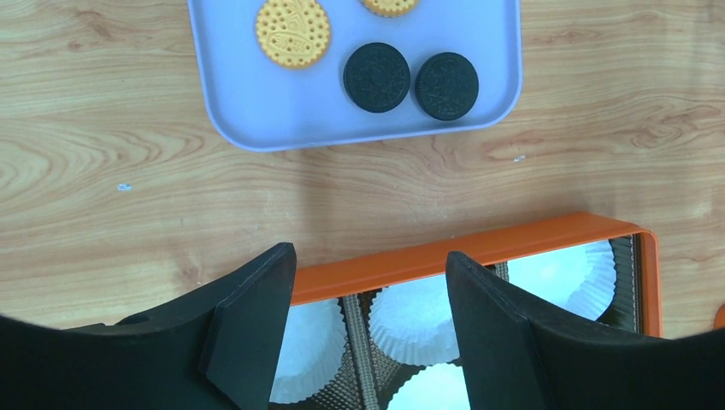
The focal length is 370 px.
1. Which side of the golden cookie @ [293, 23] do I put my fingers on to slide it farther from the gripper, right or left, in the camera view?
Right.
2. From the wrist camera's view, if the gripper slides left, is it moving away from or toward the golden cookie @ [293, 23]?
Toward.
